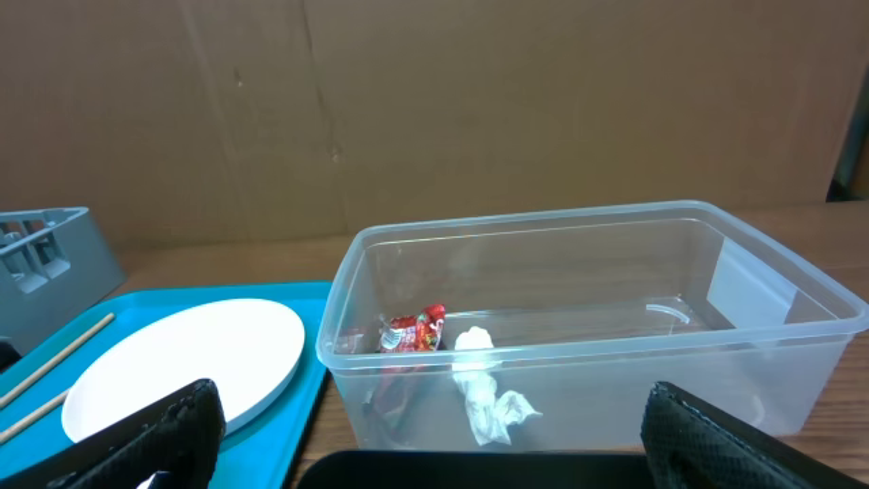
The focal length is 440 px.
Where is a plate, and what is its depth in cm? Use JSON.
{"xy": [231, 341], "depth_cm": 42.5}
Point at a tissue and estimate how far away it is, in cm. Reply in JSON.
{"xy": [503, 412], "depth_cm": 27.9}
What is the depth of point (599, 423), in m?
0.280
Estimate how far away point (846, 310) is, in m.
0.249
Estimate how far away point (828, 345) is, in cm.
24.1
